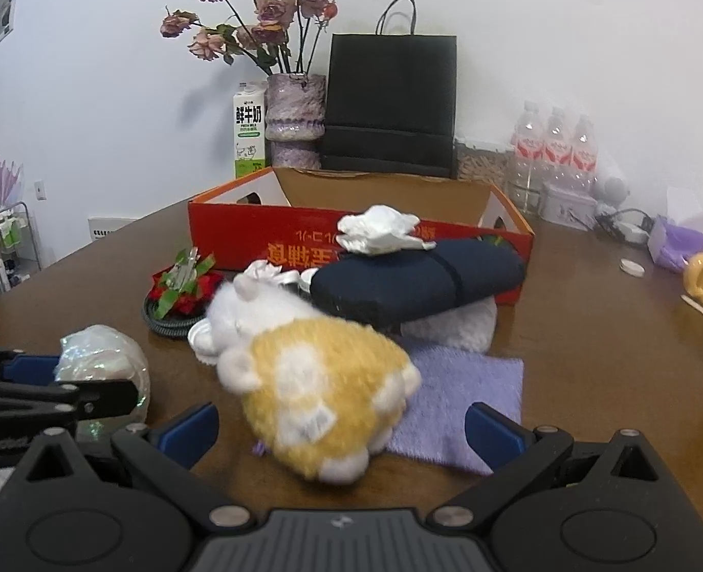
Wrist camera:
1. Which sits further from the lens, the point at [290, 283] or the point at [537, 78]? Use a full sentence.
Of the point at [537, 78] and the point at [290, 283], the more remote from the camera is the point at [537, 78].
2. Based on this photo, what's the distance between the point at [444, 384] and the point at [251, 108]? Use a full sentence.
The segment joining the point at [444, 384] and the point at [251, 108] has a length of 765 millimetres.
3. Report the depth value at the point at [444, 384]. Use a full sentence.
Along the camera's viewing axis, the point at [444, 384] is 230 millimetres out.
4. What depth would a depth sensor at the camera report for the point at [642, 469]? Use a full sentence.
Relative to the camera, the point at [642, 469] sits at a depth of 61 millimetres.
